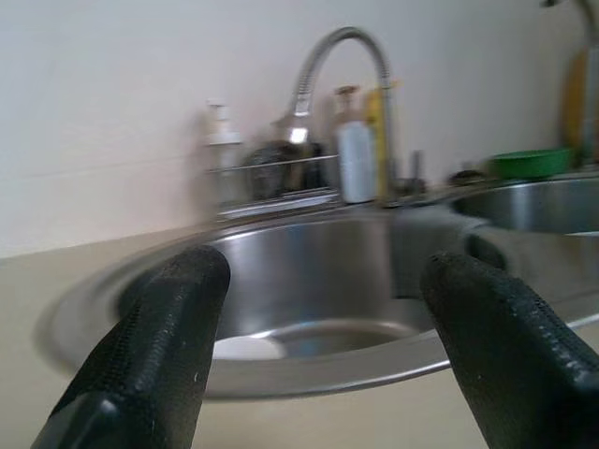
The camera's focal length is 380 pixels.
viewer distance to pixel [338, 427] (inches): 6
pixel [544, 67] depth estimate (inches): 33
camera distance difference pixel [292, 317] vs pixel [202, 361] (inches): 20
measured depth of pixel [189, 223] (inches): 26
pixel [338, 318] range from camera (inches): 24
